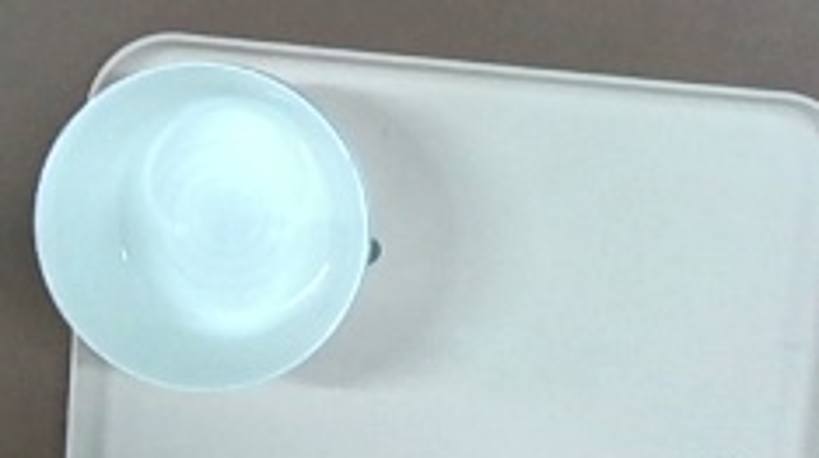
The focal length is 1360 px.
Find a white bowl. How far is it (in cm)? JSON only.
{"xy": [204, 229], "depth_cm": 52.5}
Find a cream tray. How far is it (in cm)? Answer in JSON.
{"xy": [568, 372], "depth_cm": 55.6}
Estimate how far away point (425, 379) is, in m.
0.555
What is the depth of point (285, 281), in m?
0.527
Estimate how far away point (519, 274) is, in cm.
55.1
